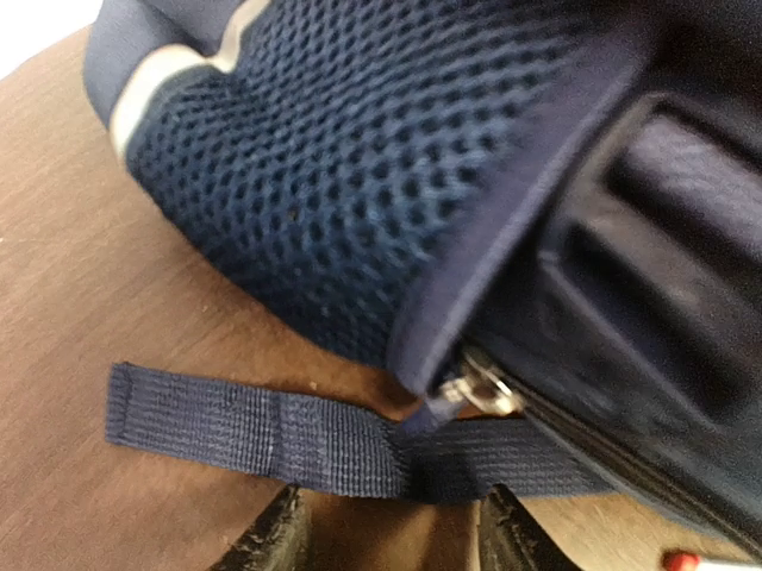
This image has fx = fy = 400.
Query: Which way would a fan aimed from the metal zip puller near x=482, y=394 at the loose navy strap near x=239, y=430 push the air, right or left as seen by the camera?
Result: left
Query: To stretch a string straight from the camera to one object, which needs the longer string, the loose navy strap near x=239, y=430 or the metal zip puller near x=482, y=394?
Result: the loose navy strap
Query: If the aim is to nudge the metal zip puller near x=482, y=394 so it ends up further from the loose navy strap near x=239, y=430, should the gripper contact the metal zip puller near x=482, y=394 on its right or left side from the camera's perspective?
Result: left
